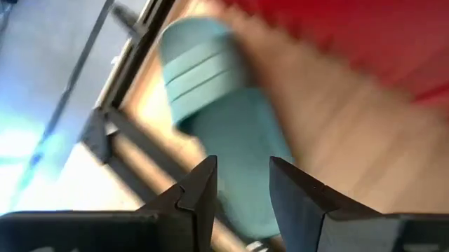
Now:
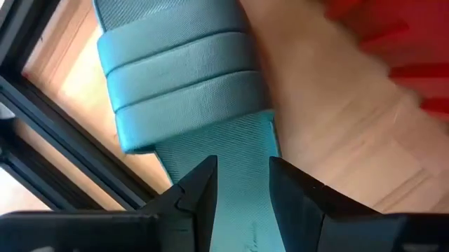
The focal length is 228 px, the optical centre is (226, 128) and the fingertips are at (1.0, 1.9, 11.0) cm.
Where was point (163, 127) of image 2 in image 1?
[194, 103]
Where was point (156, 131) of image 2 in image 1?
[190, 107]
